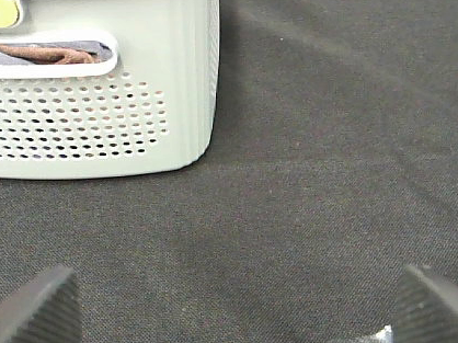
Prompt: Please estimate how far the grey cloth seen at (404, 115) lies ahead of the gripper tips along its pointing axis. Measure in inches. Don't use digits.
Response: sixteen inches

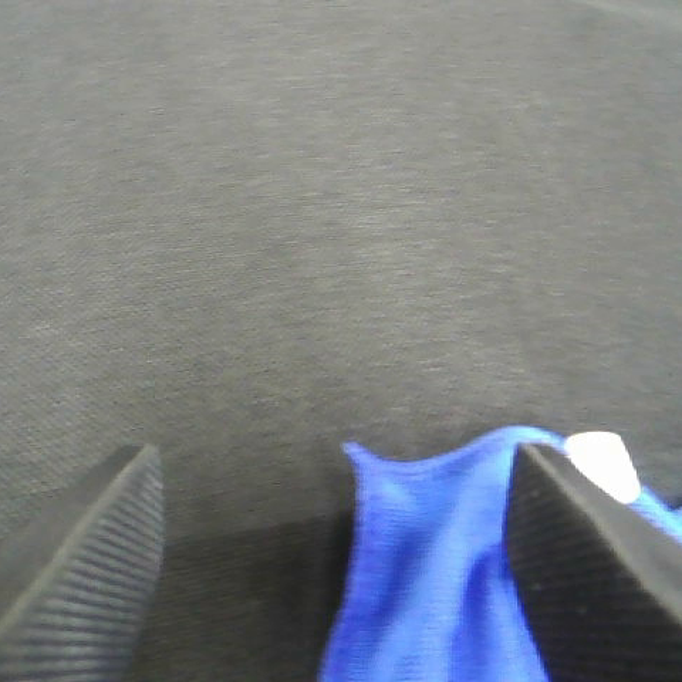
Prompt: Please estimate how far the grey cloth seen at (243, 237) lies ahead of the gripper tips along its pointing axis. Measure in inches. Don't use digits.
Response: five inches

